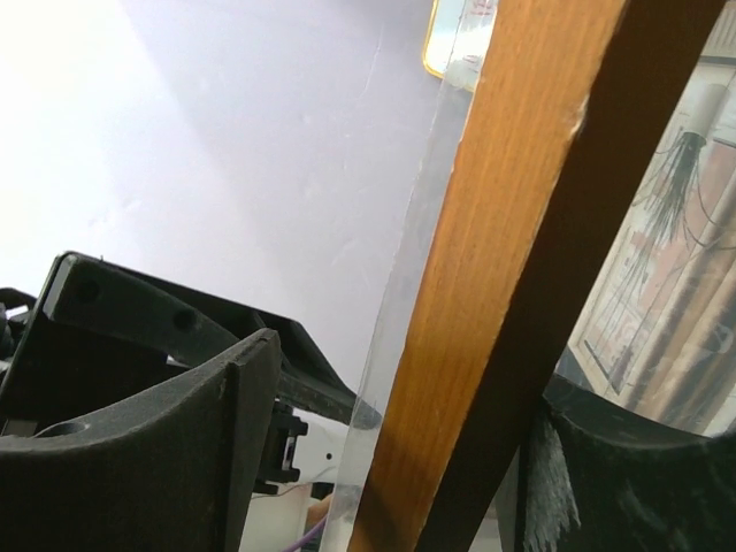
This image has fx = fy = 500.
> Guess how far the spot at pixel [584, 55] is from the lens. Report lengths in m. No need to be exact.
0.07 meters.
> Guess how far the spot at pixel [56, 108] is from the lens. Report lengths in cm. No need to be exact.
79 centimeters.
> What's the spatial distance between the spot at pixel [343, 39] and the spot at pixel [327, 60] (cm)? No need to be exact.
4 centimeters.
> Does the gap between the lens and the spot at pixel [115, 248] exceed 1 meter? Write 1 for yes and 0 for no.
0
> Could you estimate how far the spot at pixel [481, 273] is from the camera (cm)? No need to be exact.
9 centimeters.
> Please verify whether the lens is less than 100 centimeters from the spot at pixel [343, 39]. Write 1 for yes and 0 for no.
1
